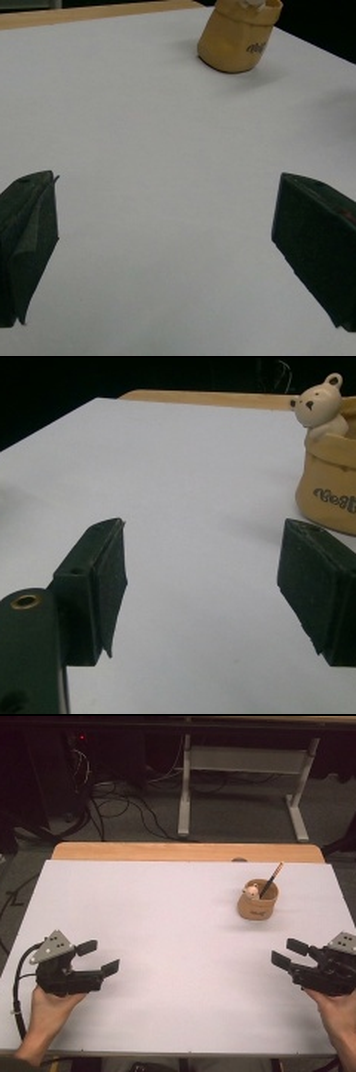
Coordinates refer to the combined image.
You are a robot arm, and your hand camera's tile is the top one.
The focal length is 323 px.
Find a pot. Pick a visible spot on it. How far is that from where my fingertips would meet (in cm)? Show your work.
Where the fingertips would meet: at (160, 199), depth ≈ 11.4 cm
Pot: at (239, 37), depth ≈ 36.6 cm
Ahead = object depth − fingertip depth = 36.6 − 11.4 = 25.2 cm
Right of the fingertips ≈ 11.1 cm
Down from the fingertips ≈ -16.8 cm
Distance = √(ahead² + right² + down²) = √(25.2² + 11.1² + (-16.8)²) = 32.3 cm
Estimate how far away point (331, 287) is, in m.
0.078
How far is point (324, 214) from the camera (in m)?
0.080
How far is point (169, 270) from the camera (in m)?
0.190
